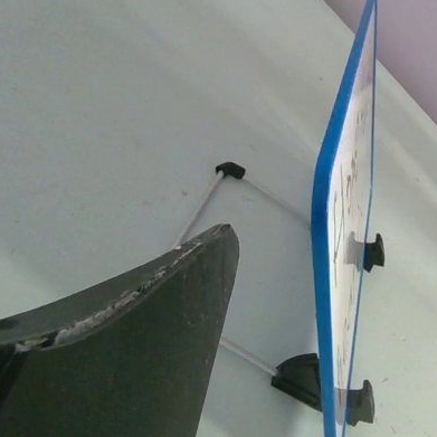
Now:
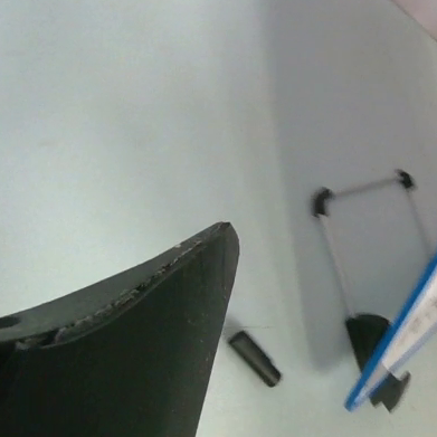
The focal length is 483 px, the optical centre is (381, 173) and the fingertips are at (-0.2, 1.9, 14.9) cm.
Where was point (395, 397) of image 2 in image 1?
[368, 410]
